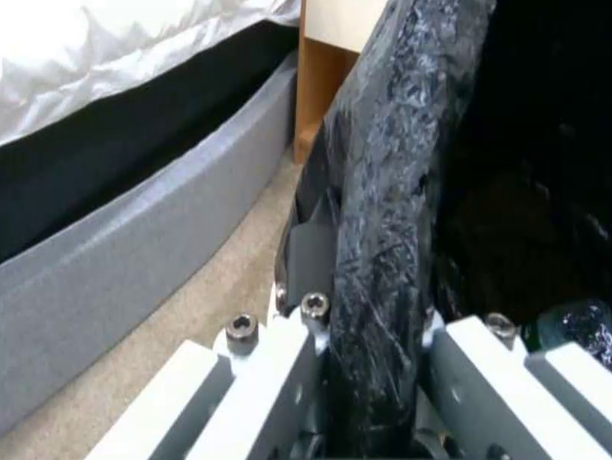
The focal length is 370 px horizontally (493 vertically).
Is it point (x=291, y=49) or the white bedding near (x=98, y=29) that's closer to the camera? white bedding near (x=98, y=29)
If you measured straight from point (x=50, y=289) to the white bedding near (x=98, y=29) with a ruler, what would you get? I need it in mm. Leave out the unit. 269
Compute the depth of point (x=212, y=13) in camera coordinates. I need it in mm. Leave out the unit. 627
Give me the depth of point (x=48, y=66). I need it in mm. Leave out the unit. 395
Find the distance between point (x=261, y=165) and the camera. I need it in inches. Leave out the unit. 34.5
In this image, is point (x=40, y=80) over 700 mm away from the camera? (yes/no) No
